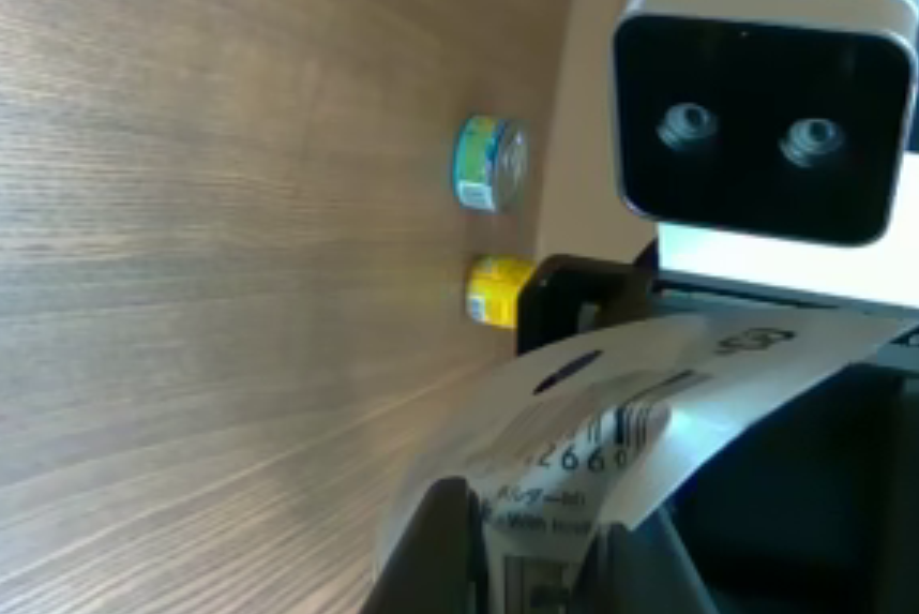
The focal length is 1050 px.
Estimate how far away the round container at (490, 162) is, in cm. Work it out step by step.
Actual span ≈ 6.8 cm
Opposite edges: (490, 117), (490, 210)
Apparent span = 210 − 117 = 93 px
Depth = focal length × actual span / apparent span = 1050 × 6.8 / 93 = 76.8 cm
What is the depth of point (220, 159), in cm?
47.6
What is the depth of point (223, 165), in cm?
48.0
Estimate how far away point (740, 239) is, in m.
0.17
